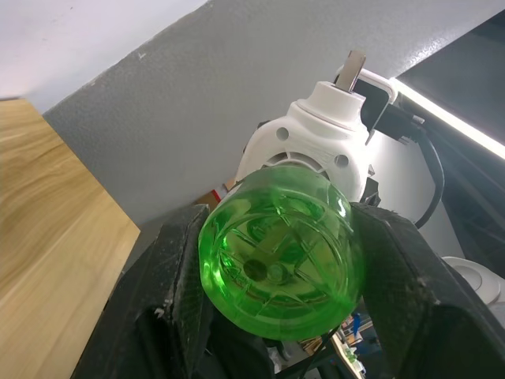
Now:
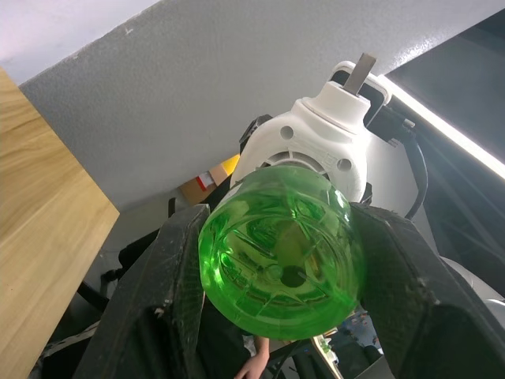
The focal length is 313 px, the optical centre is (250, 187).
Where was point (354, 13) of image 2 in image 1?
[359, 22]
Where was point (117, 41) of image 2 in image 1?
[131, 66]
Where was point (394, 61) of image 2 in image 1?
[402, 64]
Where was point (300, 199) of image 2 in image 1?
moved
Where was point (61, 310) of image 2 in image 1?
[90, 328]
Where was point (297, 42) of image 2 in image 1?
[304, 53]
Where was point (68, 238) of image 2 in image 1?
[93, 258]
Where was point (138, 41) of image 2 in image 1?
[151, 64]
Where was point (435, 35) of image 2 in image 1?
[443, 36]
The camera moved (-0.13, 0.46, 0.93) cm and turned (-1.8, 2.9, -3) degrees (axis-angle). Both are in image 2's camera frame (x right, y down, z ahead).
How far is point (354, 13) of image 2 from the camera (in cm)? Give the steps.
Same point in image 1: (359, 22)
Lens distortion: small
With the camera's turn undone = (359, 22) rotated by (1.8, -2.9, 3) degrees = (352, 18)
Shift in y = 18 - 13 = 5 px, too small to triangulate
Estimated depth ≈ 66.6 cm
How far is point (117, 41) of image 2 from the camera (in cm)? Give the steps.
Same point in image 1: (131, 66)
Lens distortion: small
With the camera's turn undone = (131, 66) rotated by (1.8, -2.9, 3) degrees = (118, 45)
Shift in y = 45 - 41 = 4 px, too small to triangulate
Estimated depth ≈ 62.8 cm
